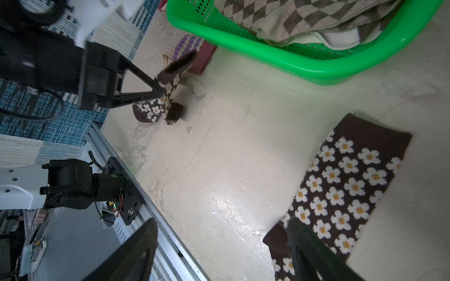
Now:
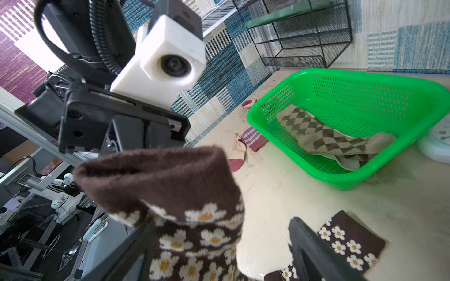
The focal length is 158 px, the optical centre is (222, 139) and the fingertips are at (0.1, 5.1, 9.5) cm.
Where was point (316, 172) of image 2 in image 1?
[307, 64]
